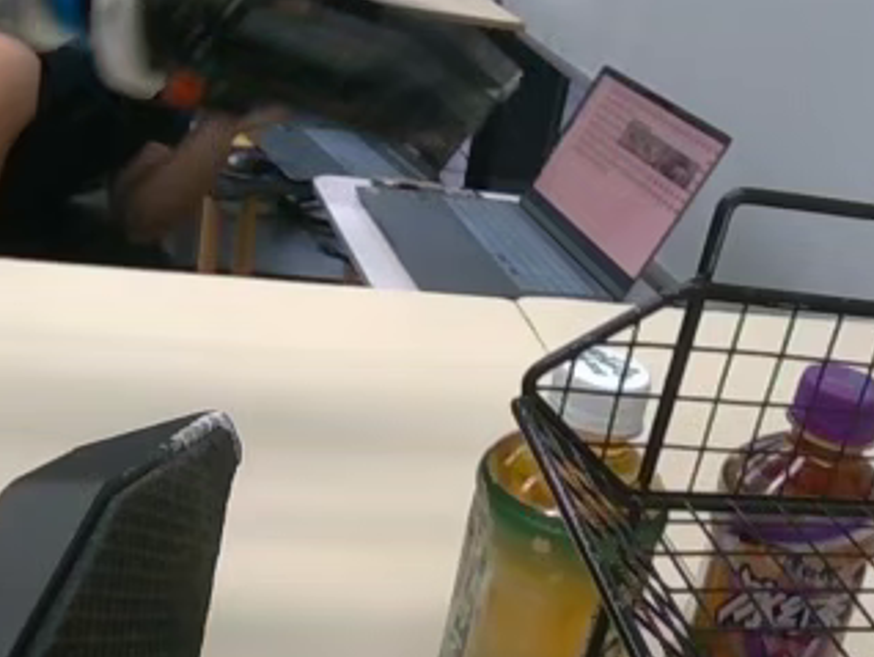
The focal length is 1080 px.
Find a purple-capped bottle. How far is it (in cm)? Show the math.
Pixel: (784, 567)
Endpoints: (713, 544), (865, 572)
Size in the image = √((865 - 713)² + (572 - 544)²) = 155 px
Actual size ≈ 4.8 cm
Depth = focal length · actual size / size in the image = 1080 · 4.8 / 155 = 33.4 cm
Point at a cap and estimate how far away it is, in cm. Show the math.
Pixel: (839, 402)
Endpoints: (826, 442), (853, 370)
Size in the image = √((853 - 826)² + (442 - 370)²) = 77 px
Actual size ≈ 2.5 cm
Depth = focal length · actual size / size in the image = 1080 · 2.5 / 77 = 35.1 cm
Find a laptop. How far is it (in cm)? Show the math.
Pixel: (633, 160)
Endpoints: (417, 280), (717, 132)
Size in the image = √((717 - 417)² + (280 - 132)²) = 335 px
Actual size ≈ 35.7 cm
Depth = focal length · actual size / size in the image = 1080 · 35.7 / 335 = 115.1 cm
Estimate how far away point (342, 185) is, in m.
1.379
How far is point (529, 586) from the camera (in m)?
0.326
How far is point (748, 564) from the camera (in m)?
0.348
